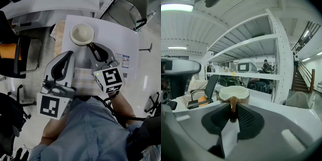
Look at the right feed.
The camera sees the white appliance at 245,66 at a depth of 723mm.
The camera sees the spot at pixel 230,37 at a depth of 806mm.
The brown handle at 233,107 has a depth from the camera of 103mm.
Between the spot at pixel 239,81 and the spot at pixel 245,71, the one closer to the camera is the spot at pixel 245,71.
The direct distance between the white appliance at 245,66 and the spot at pixel 230,37 works out to 793mm.
